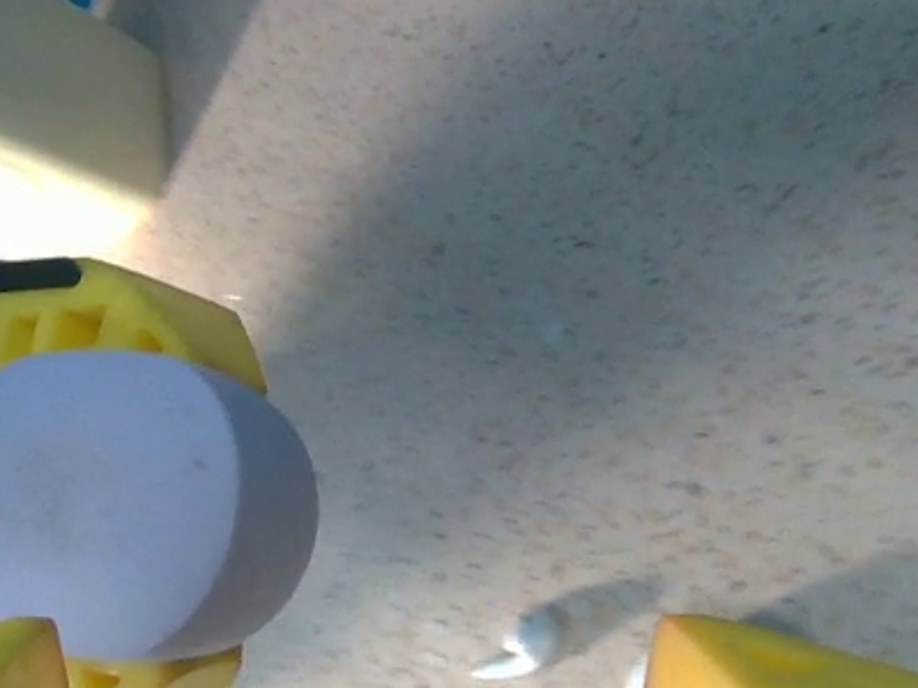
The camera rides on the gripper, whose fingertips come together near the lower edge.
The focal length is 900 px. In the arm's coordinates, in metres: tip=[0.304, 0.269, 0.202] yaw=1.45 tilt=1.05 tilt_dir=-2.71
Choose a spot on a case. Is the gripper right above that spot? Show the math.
Case: at (118, 505)
Where the gripper would land: (876, 668)
Error right in the picture: about -0.033 m
Error up in the picture: about 0.019 m
Picture right, in the arm's axes = (cos(yaw), sin(yaw)) = (cos(1.45), sin(1.45)) = (0.121, 0.993)
Picture up, in the arm's axes = (-sin(yaw), cos(yaw)) = (-0.993, 0.121)
Move = error right * picture right + error up * picture up = -0.033 * (0.121, 0.993) + 0.019 * (-0.993, 0.121) = (-0.023, -0.030) m
Target = tip + move = (0.304, 0.269) + (-0.023, -0.030) = (0.281, 0.239) m
Distance to move = sqrt((-0.023)^2 + (-0.030)^2) = 0.038 m
Lined up (within 0.02 m)? 0.038 >= 0.02, so no
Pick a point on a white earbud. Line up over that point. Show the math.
White earbud: at (534, 640)
Where the gripper would land: (876, 668)
Error right in the picture: about -0.092 m
Error up in the picture: about 0.010 m
Picture right, in the arm's axes = (cos(yaw), sin(yaw)) = (cos(1.45), sin(1.45)) = (0.121, 0.993)
Picture up, in the arm's axes = (-sin(yaw), cos(yaw)) = (-0.993, 0.121)
Move = error right * picture right + error up * picture up = -0.092 * (0.121, 0.993) + 0.010 * (-0.993, 0.121) = (-0.021, -0.090) m
Target = tip + move = (0.304, 0.269) + (-0.021, -0.090) = (0.283, 0.179) m
Distance to move = sqrt((-0.021)^2 + (-0.090)^2) = 0.092 m
Lined up before moving (within 0.02 m)? 0.092 >= 0.02, so no
